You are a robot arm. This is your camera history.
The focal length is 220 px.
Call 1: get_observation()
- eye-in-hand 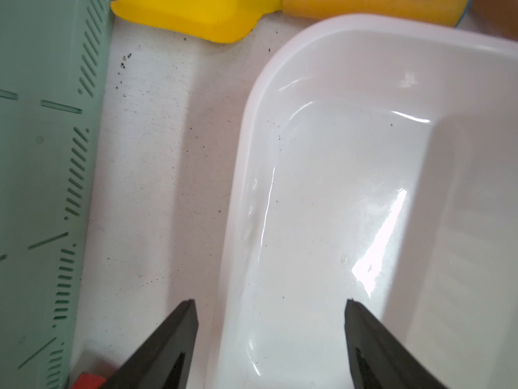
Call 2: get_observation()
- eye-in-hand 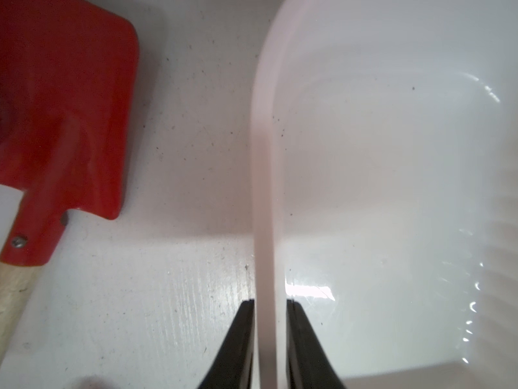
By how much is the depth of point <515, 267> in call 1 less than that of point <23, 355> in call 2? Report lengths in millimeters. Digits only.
25

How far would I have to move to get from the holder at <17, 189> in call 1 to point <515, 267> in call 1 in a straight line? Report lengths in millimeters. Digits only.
272

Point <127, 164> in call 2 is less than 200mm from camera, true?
yes

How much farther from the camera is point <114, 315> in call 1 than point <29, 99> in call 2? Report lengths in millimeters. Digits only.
79

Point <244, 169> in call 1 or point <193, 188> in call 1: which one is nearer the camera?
point <244, 169> in call 1

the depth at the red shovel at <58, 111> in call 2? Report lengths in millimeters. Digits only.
111

